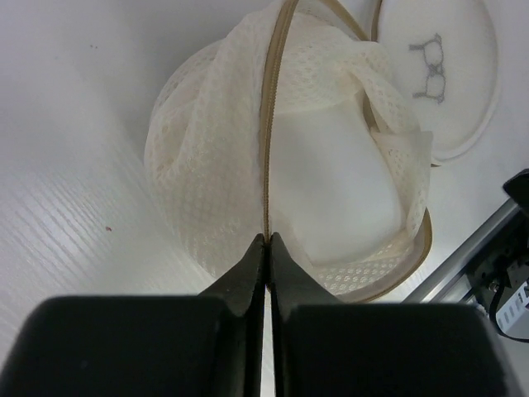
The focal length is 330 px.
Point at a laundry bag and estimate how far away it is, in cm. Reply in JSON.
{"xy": [287, 101], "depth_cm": 16.9}
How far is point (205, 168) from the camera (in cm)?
15.5
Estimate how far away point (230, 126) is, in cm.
14.7
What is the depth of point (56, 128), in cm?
17.4
